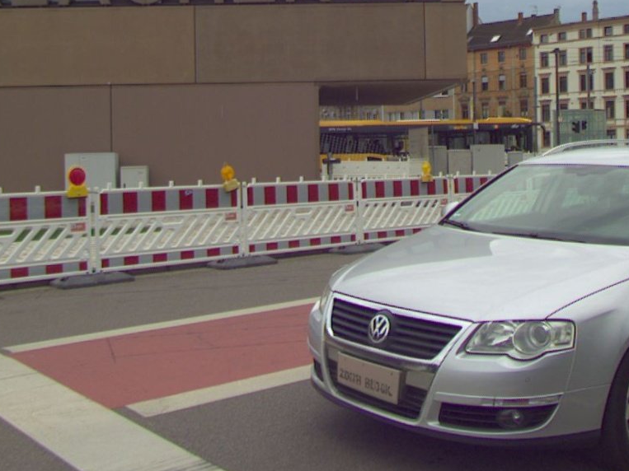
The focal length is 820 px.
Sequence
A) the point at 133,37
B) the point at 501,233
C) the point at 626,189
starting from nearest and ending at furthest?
the point at 501,233
the point at 626,189
the point at 133,37

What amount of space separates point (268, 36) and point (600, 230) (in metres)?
14.0

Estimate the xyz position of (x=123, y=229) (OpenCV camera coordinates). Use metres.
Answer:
(-3.55, -0.12, 15.20)

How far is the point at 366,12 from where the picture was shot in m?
18.8

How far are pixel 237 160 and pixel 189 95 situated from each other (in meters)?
1.85

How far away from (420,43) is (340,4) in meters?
2.04

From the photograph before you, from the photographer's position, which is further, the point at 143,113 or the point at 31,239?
the point at 143,113

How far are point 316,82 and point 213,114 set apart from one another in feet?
8.29

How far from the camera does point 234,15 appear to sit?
1866 centimetres

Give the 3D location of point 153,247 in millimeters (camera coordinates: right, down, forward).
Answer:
(-2336, 156, 11942)

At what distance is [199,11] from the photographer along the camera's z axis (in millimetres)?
18608

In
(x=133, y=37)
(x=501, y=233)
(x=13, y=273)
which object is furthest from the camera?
(x=133, y=37)

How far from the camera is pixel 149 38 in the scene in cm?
1862

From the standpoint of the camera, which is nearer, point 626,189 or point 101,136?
point 626,189

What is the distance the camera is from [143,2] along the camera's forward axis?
60.9 feet

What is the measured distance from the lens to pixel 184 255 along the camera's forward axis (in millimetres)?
10396

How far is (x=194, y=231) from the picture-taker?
13771 millimetres

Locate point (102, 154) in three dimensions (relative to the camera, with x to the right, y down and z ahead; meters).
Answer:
(-4.79, -1.77, 18.31)

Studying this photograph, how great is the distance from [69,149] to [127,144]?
52.8 inches

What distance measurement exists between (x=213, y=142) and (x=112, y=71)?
2.85 metres

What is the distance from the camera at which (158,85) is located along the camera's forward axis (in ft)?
61.6

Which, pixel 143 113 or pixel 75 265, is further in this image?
pixel 143 113

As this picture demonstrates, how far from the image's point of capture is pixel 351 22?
1879cm
